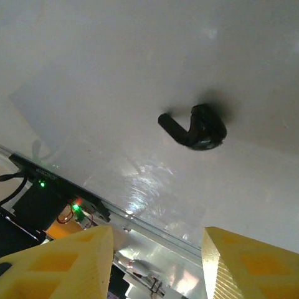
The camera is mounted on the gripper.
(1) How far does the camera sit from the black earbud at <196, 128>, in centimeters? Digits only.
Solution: 9
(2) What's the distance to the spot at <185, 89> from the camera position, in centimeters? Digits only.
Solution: 9
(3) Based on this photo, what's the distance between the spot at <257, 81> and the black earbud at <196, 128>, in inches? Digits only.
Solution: 1
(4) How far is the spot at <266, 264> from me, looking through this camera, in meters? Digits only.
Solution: 0.07
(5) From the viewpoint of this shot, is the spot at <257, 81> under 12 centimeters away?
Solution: Yes
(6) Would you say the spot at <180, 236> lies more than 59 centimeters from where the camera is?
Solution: No
